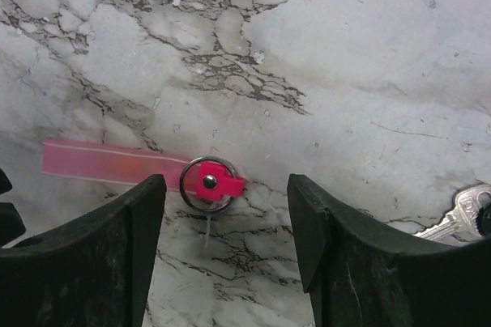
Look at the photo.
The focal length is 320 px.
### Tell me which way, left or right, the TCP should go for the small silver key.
Right.

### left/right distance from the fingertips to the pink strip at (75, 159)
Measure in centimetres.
Left 8.1 centimeters.

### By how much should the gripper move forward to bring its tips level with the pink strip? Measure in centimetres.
2.0 centimeters.

